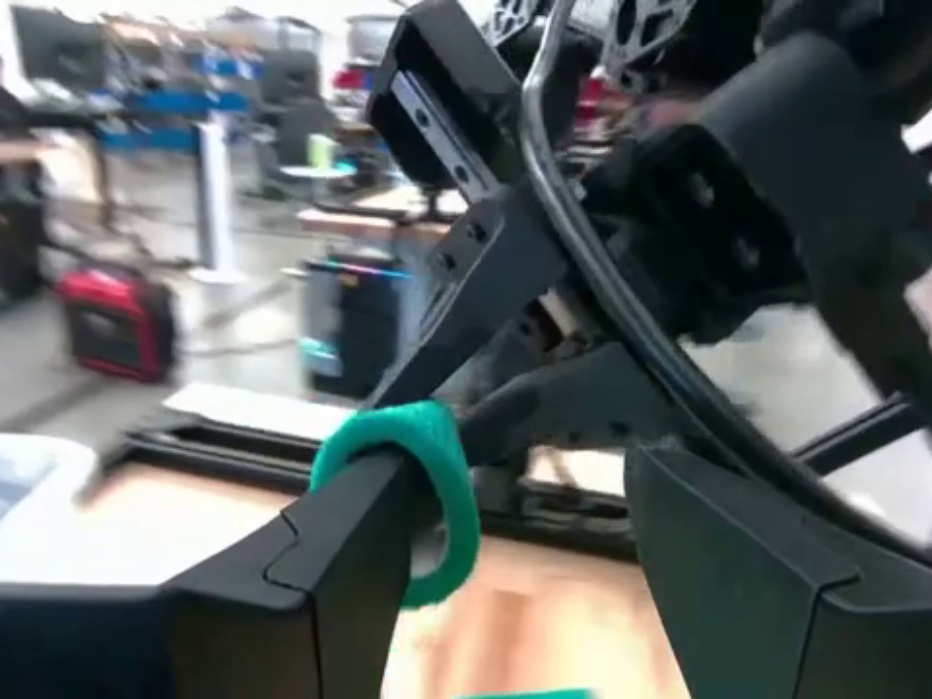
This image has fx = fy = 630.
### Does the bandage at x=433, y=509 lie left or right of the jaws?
left

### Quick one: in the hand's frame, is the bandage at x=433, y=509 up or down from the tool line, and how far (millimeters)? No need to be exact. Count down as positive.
2

